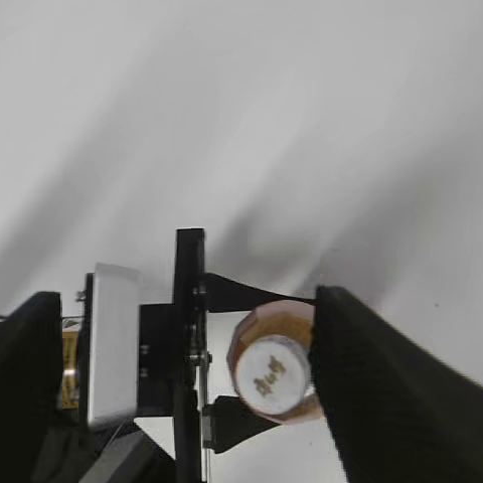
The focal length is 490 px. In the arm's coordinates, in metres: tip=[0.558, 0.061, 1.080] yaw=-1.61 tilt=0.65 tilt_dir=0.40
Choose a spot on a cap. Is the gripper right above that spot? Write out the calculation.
Cap: at (273, 373)
Spot straight below the gripper: (266, 312)
Error right in the image ~ 0.009 m
Error up in the image ~ -0.023 m
Image right, in the arm's axes = (cos(yaw), sin(yaw)) = (cos(-1.61), sin(-1.61)) = (-0.039, -0.999)
Image up, in the arm's axes = (-sin(yaw), cos(yaw)) = (0.999, -0.039)
Move = error right * image right + error up * image up = 0.009 * (-0.039, -0.999) + (-0.023) * (0.999, -0.039) = (-0.023, -0.008) m
Target = tip + move = (0.558, 0.061) + (-0.023, -0.008) = (0.535, 0.053) m
Length of the move = sqrt((-0.023)**2 + (-0.008)**2) = 0.024 m
Lined up (within 0.02 m)? 0.024 >= 0.02, so no
